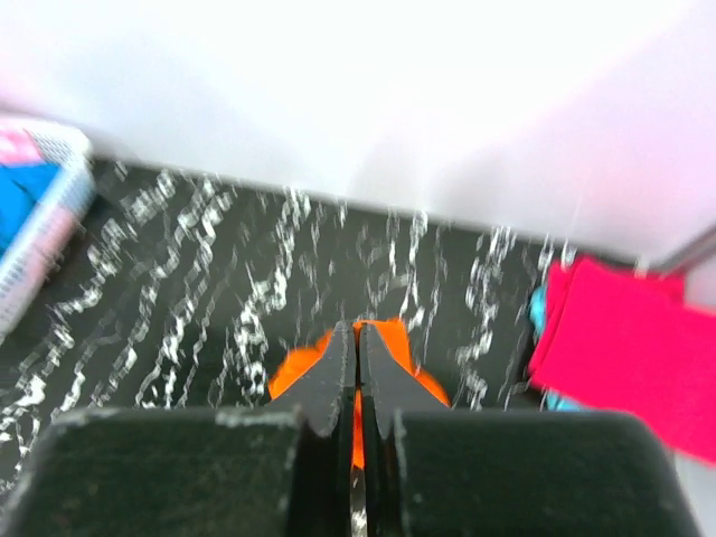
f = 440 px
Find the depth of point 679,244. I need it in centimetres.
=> 69.0 cm
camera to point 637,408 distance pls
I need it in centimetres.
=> 56.4 cm
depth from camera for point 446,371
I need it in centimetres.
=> 64.0 cm
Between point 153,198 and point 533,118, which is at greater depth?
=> point 153,198
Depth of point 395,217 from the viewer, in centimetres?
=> 75.9 cm
